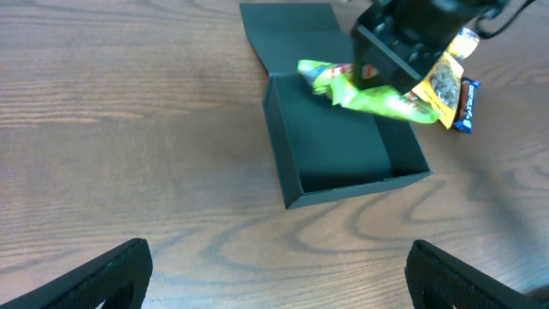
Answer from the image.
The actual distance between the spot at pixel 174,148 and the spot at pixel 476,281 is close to 40.2 centimeters.
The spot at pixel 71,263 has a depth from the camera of 33.4 centimeters.
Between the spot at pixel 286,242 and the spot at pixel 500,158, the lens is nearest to the spot at pixel 286,242.
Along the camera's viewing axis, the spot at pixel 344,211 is 42.1 centimeters out.
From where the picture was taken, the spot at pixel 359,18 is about 20.5 centimeters away.
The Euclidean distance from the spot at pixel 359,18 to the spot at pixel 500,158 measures 48.4 centimeters.
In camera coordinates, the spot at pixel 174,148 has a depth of 41.2 centimeters.
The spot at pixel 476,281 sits 6.5 centimeters from the camera.
